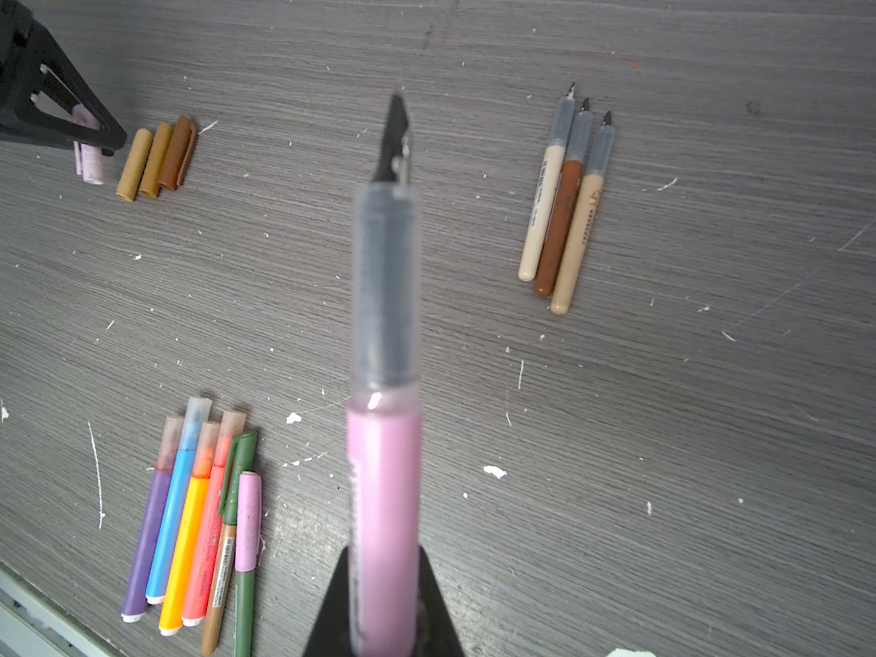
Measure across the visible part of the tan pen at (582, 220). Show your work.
Real size ≈ 12.7 cm
Edges: (559, 314), (610, 111)
Size in pixels = √((610 − 559)² + (314 − 111)²) = 209 px
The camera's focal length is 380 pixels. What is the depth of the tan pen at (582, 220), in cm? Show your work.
Depth = focal length × real size ÷ size in pixels = 380 × 12.7 ÷ 209 = 23.1 cm
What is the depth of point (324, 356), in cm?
27.1
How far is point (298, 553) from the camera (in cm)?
25.3
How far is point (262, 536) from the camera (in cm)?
26.1
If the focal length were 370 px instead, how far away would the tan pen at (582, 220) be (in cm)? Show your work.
Depth = focal length × real size ÷ size in pixels = 370 × 12.7 ÷ 209 = 22.5 cm
